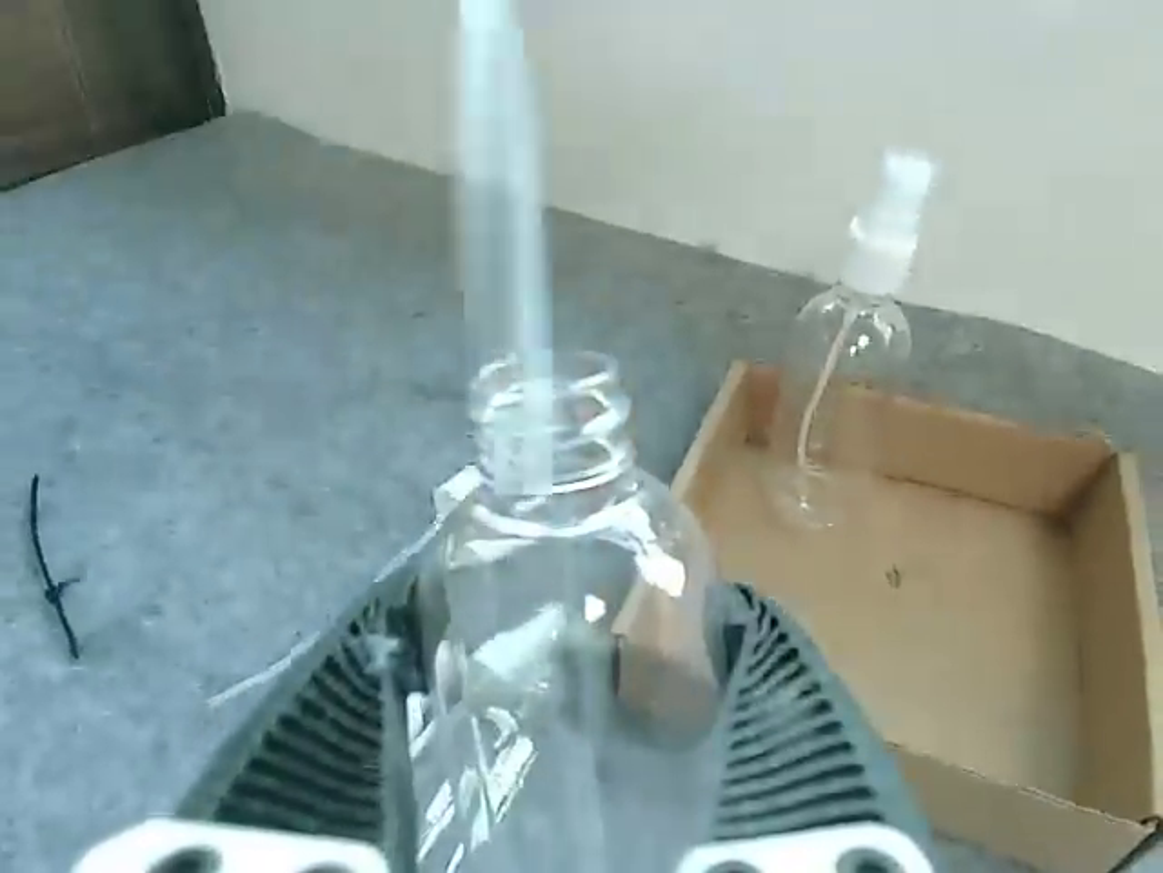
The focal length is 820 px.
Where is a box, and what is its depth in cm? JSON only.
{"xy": [978, 604], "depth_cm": 30.3}
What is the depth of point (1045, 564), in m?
0.316
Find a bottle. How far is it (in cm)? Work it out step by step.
Location: (849, 337)
Opposite edges: (796, 319), (908, 357)
Span in the image = √((908 − 796)² + (357 − 319)²) = 118 px
Actual span ≈ 4.0 cm
Distance from the camera = focal length × actual span / span in the image = 820 × 4.0 / 118 = 27.8 cm
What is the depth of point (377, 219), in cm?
54.8
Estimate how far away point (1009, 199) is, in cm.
41.1
